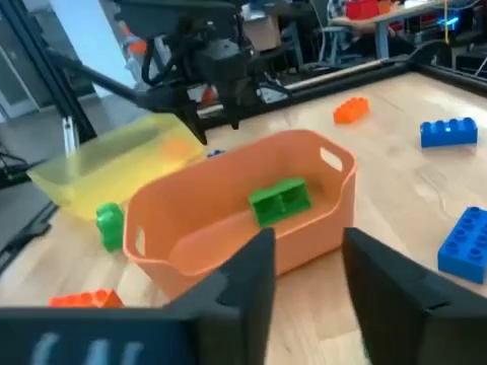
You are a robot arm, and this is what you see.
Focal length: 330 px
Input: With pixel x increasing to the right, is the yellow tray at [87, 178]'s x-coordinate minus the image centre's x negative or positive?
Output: negative
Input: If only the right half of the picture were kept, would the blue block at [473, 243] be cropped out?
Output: no
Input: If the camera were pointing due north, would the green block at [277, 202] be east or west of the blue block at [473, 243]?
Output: west
